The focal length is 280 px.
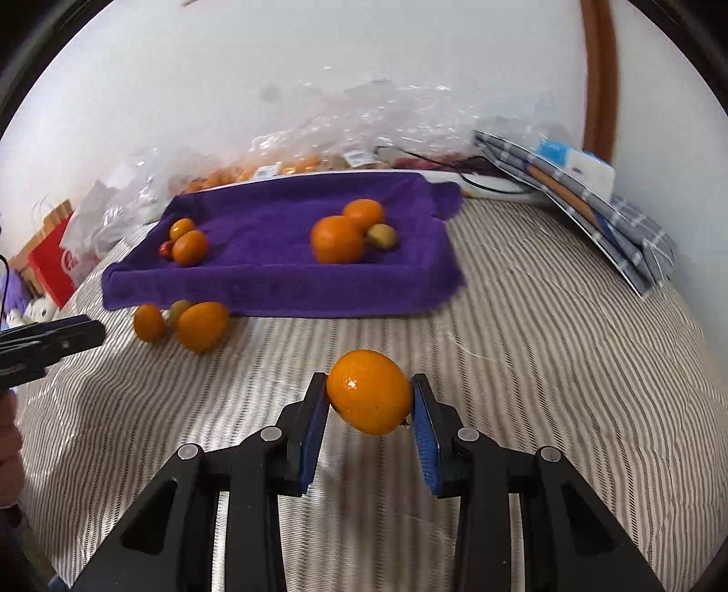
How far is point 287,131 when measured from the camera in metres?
0.41

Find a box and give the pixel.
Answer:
[594, 175]

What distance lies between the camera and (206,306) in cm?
17.2

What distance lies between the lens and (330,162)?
38.5cm

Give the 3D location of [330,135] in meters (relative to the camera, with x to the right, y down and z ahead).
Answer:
(-0.067, -0.294, 0.407)

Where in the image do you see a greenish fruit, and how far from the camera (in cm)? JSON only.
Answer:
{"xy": [382, 236], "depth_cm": 22.6}

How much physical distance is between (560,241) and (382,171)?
0.23m

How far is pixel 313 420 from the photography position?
0.288ft

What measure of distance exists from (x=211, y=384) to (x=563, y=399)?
0.22m

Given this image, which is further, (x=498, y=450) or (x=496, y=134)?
(x=496, y=134)

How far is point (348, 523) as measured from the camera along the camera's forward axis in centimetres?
9.7

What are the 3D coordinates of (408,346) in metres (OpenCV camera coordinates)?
(0.024, 0.023, 0.170)

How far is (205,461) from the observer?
0.212 feet

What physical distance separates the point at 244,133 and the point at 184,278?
0.41 meters

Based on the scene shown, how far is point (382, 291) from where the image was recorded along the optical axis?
173 millimetres

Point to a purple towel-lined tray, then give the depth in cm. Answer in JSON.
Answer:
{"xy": [273, 283], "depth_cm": 17.9}

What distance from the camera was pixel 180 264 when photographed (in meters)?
0.24

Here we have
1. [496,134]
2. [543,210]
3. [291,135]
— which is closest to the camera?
[543,210]

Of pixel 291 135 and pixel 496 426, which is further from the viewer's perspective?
pixel 291 135

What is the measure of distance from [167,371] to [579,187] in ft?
1.36
